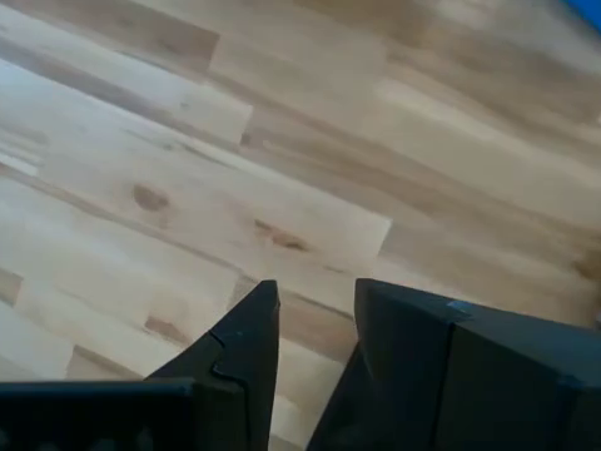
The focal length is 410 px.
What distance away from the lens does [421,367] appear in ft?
0.231

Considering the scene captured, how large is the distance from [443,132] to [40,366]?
0.426 m

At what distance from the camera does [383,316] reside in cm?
8.6

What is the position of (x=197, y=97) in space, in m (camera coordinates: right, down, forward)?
(-0.089, -0.110, 0.343)

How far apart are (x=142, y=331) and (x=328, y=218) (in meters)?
0.200

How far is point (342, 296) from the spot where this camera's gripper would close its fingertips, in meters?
0.248

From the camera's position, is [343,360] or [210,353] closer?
[210,353]

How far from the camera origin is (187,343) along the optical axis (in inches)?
14.33

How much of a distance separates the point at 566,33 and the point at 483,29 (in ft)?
0.202

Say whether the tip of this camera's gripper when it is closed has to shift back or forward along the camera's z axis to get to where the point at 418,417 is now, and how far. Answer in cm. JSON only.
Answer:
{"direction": "back", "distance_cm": 3.9}

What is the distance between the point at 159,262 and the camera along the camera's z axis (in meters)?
0.359

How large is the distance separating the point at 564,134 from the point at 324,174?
0.191 m

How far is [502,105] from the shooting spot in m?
0.330

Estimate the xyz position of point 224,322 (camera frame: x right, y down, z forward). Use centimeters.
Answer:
(-1.5, 1.9, 7.7)

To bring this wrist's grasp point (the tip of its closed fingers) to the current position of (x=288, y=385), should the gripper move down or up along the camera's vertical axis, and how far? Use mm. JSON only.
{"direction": "down", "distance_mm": 124}

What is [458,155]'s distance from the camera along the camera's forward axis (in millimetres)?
336

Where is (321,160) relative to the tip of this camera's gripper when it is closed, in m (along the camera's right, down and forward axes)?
(0.012, -0.073, 0.233)

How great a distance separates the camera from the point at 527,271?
34.1 cm

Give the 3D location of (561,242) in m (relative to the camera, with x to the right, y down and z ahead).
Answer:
(0.211, 0.014, 0.337)

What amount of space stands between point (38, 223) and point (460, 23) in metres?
0.405

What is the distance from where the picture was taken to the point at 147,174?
352mm

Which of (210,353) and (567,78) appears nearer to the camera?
(210,353)

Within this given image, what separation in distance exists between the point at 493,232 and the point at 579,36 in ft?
0.533

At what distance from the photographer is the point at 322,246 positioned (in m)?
0.349
